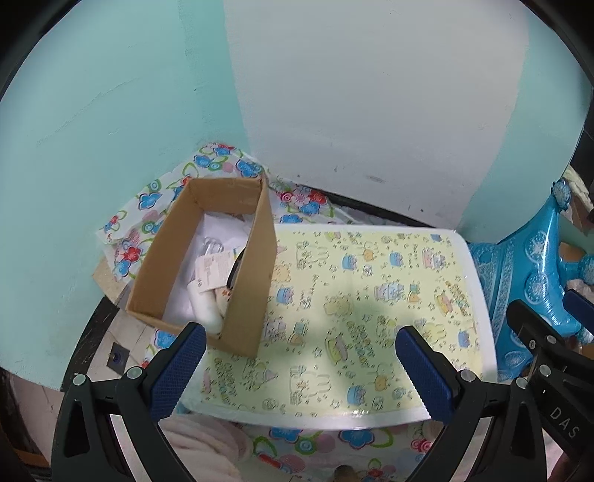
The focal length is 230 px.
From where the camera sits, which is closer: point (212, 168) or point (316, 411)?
point (316, 411)

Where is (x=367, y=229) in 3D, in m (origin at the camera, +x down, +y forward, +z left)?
(-0.053, 0.470, -0.148)

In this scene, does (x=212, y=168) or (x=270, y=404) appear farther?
(x=212, y=168)

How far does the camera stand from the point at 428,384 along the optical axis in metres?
0.07

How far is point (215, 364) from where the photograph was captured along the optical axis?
33.1 centimetres

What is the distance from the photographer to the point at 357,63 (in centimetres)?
37.4

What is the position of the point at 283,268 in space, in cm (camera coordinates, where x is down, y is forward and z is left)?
(2.6, 42.5, 2.7)

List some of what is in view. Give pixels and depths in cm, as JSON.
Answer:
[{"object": "birthday-print mat", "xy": [353, 308], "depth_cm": 37.8}, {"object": "tabletop", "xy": [427, 290], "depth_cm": 38.7}, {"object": "paper label", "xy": [212, 273], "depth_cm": 35.7}]

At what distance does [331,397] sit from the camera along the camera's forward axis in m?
0.30

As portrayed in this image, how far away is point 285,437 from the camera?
43.4 centimetres

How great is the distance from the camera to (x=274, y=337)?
35.5cm

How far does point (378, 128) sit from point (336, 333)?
496 millimetres

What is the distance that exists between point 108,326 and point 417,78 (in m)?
1.25

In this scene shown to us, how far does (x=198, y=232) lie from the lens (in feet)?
1.24

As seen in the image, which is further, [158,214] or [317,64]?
[158,214]

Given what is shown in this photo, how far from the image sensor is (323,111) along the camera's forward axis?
20.51 inches

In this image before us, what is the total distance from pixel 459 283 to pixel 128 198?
0.95 meters

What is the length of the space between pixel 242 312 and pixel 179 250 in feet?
0.50
